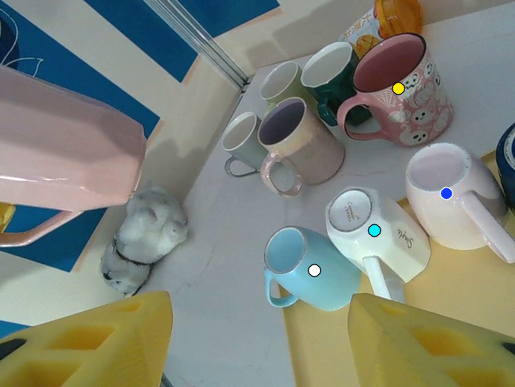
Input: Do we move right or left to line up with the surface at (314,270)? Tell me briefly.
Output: Confirmed: right.
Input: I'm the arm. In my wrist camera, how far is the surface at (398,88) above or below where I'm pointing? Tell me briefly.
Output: 1.9cm up in the tool frame.
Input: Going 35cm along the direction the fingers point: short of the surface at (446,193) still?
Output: No.
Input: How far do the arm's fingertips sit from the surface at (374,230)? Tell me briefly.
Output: 22.4cm from the fingertips.
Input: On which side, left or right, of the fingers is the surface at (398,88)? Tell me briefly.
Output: I'd say right.
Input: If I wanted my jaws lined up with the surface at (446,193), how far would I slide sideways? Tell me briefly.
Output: That's 15.9cm right.
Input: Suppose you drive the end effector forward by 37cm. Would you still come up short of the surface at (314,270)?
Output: No.
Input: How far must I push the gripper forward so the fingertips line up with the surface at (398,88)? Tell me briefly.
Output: That'd be 29.5cm.
